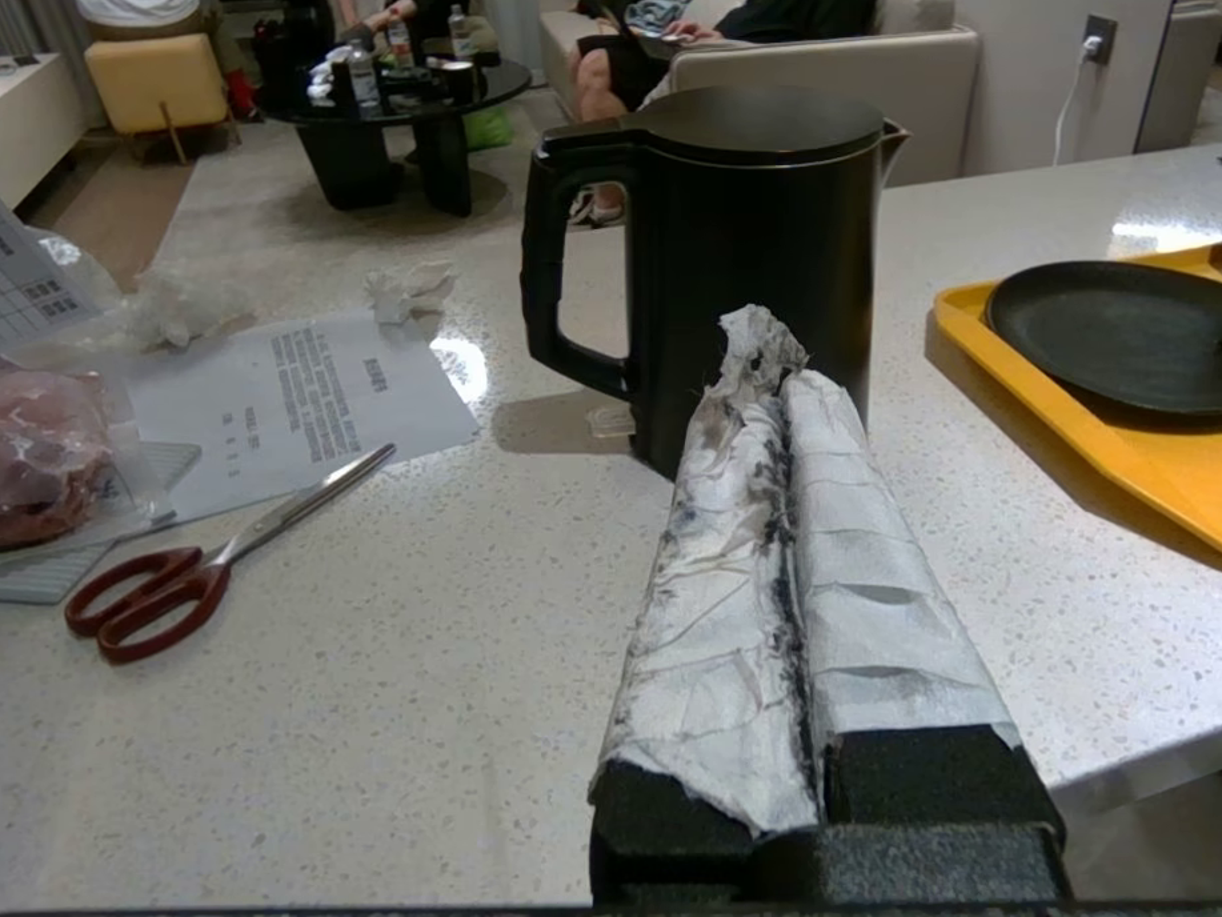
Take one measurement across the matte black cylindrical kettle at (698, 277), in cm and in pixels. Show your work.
Real size ≈ 17.6 cm
Endpoints: (524, 251), (872, 303)
Size in the image = √((872 - 524)² + (303 - 251)²) = 352 px
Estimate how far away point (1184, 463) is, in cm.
49.0
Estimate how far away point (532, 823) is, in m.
0.326
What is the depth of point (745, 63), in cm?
200.6
